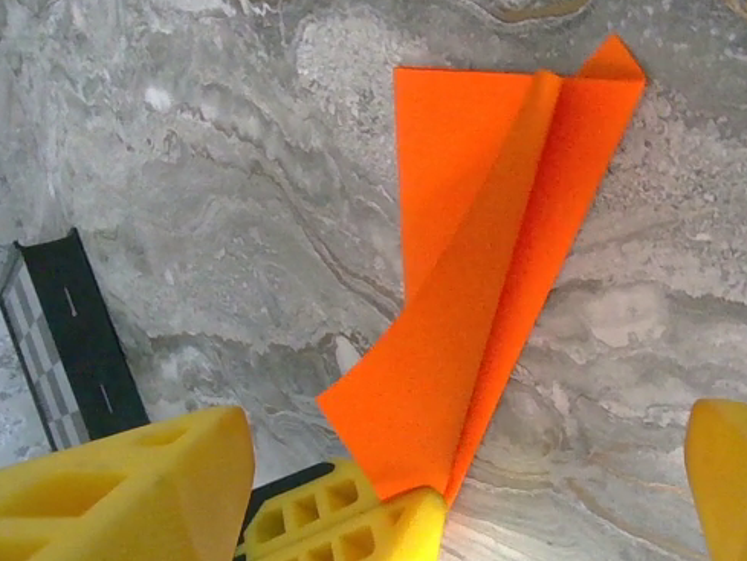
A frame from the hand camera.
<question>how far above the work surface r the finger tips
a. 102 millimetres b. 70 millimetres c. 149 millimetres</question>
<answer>b.</answer>
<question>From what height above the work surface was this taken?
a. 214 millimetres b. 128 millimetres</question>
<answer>b.</answer>
